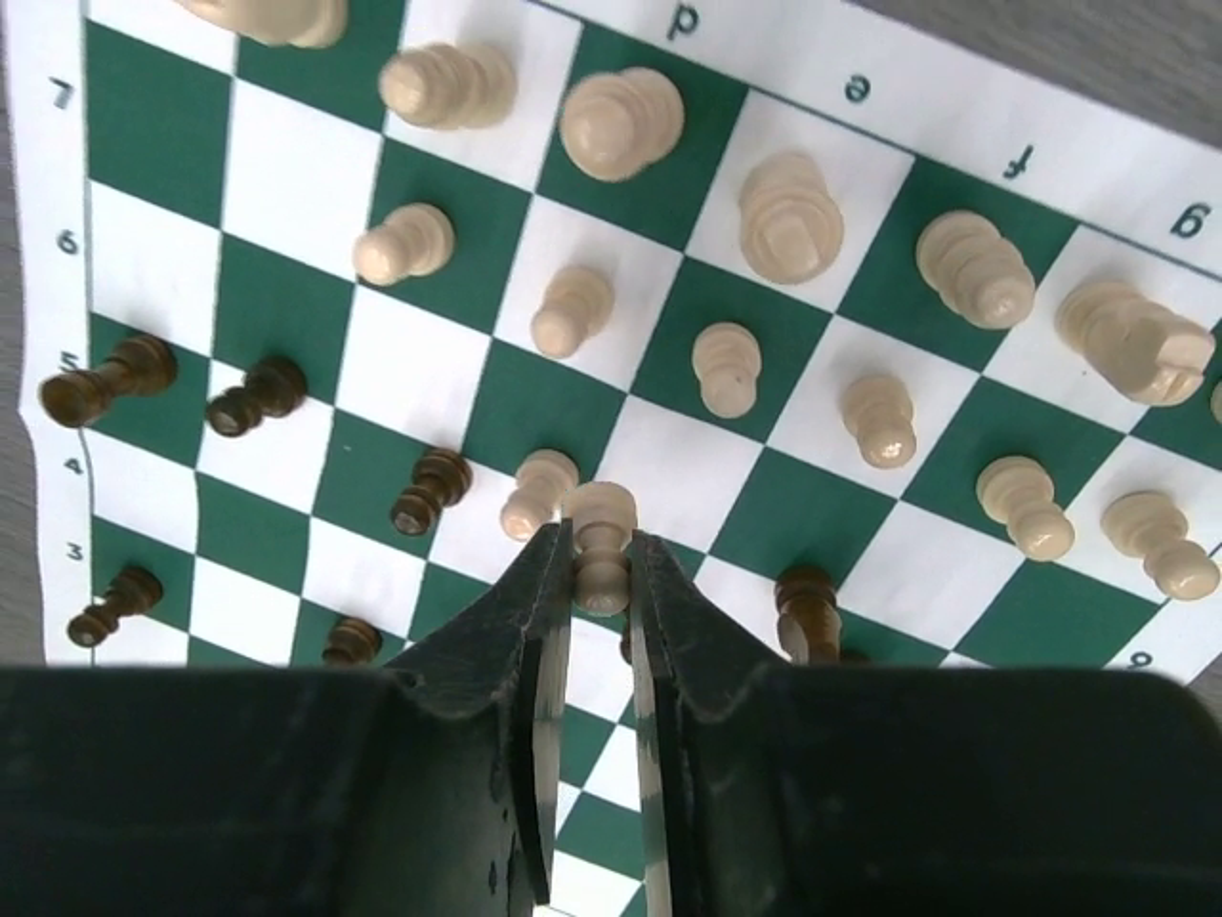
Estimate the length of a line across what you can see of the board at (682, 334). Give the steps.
Actual span ≈ 27.0 cm
Edge pixels: (27, 326), (1058, 340)
Span in pixels = sqrt((1058 - 27)^2 + (340 - 326)^2) = 1031 px
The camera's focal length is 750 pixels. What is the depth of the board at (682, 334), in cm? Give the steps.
Distance = focal length * actual span / span in pixels = 750 * 27.0 / 1031 = 19.6 cm
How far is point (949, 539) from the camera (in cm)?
19.2
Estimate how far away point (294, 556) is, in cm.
23.3
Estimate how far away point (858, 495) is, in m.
0.190
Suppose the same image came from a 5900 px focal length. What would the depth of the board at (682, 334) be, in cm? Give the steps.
Distance = focal length * actual span / span in pixels = 5900 * 27.0 / 1031 = 154.5 cm
